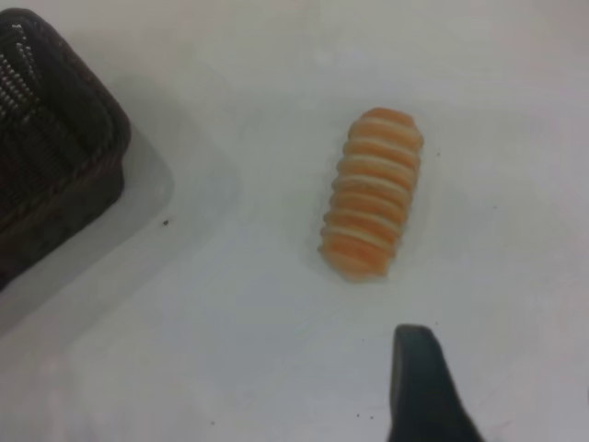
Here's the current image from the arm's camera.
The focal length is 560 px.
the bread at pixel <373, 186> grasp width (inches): 2.4
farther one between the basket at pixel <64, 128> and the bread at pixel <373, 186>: basket
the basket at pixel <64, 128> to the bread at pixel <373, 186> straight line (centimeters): 29.0
